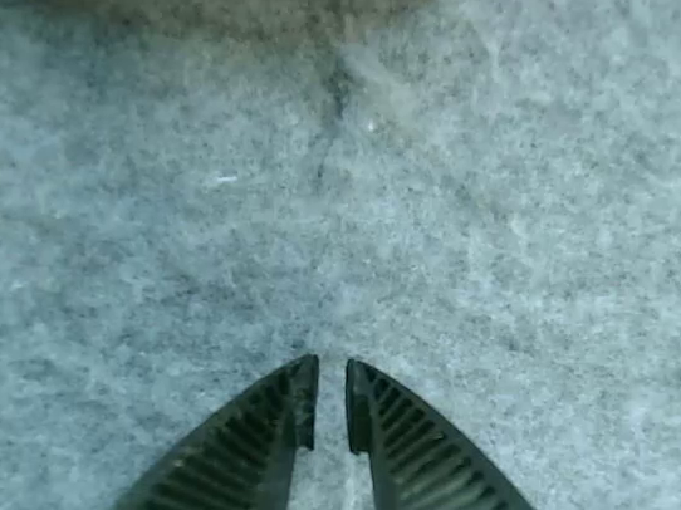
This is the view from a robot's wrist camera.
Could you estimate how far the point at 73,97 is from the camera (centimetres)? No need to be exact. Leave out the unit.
14
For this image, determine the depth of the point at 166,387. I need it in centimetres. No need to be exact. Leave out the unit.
13
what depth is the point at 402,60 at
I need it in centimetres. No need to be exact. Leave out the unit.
15
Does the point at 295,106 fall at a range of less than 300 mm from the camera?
yes
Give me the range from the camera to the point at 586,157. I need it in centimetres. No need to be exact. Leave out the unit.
14
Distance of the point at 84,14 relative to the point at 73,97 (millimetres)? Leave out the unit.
22
